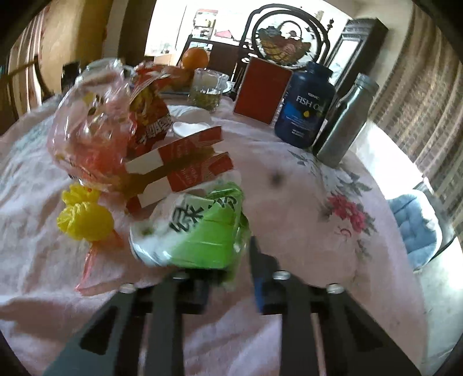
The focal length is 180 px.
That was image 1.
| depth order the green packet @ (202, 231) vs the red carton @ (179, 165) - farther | the red carton |
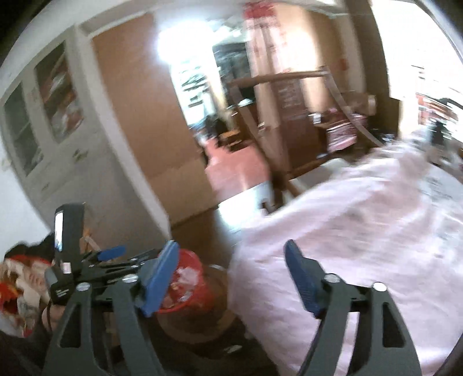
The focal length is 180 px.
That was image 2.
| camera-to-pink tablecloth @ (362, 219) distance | 19.8cm |
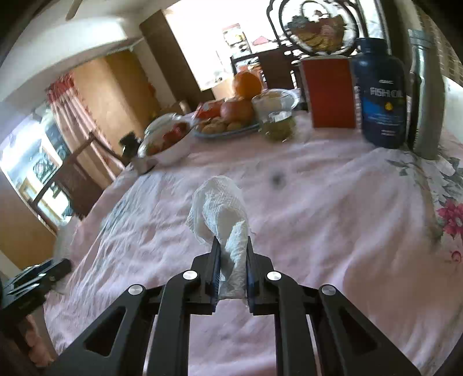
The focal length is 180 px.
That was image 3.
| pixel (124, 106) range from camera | 167.9cm |
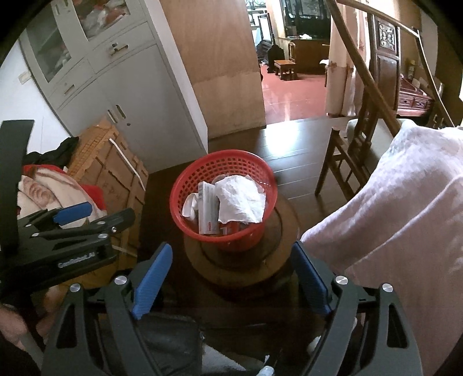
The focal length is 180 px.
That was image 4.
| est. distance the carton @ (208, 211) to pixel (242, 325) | 58.4cm |
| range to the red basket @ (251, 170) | 39.1cm |
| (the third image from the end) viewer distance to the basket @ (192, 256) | 47.8cm |
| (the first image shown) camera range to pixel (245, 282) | 13.7cm |
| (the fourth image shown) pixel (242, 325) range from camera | 60.6cm |
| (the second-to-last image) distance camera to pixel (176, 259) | 20.3cm |
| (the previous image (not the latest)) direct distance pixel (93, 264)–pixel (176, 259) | 20.9cm |
